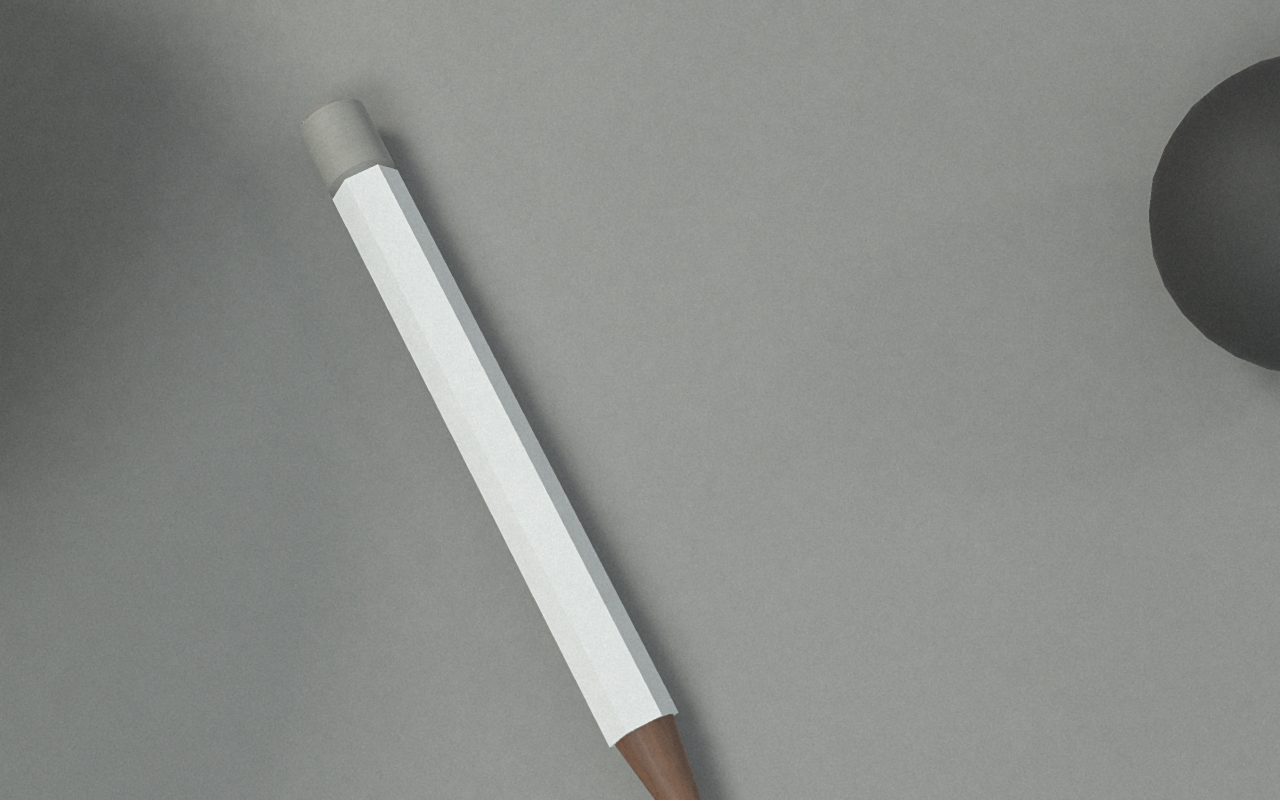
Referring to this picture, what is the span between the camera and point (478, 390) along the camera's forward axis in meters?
0.29

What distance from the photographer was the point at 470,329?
299mm

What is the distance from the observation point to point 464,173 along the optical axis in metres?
0.32

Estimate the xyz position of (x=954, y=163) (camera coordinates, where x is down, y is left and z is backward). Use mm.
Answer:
(-34, -45, -316)

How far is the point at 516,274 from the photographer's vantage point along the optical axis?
31.0 centimetres

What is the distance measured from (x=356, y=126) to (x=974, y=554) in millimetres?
104

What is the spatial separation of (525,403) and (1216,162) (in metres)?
0.10

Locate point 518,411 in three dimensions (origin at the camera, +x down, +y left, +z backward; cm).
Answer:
(0.2, 1.7, -29.7)

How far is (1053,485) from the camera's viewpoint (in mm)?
301

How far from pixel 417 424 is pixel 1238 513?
11.4 cm

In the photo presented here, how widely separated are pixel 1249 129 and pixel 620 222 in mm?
88

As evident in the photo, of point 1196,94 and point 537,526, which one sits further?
point 1196,94

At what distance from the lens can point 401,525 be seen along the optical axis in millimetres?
298

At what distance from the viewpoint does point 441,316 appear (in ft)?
0.98

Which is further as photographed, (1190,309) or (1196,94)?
(1196,94)

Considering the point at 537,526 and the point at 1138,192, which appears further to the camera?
the point at 1138,192

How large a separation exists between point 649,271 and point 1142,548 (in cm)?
7.8

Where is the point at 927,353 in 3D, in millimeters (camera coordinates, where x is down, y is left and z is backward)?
(-7, -40, -307)

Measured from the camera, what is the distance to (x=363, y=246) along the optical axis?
304mm

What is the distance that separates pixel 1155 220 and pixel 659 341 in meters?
0.07

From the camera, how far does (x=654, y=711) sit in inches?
11.07
